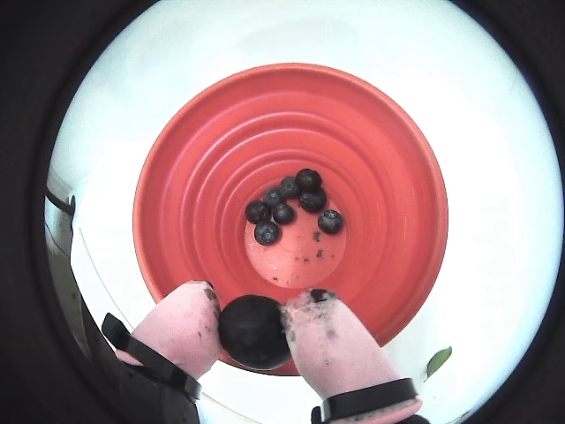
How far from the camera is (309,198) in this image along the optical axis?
0.198 metres

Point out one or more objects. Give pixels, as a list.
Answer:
- red cup (387, 266)
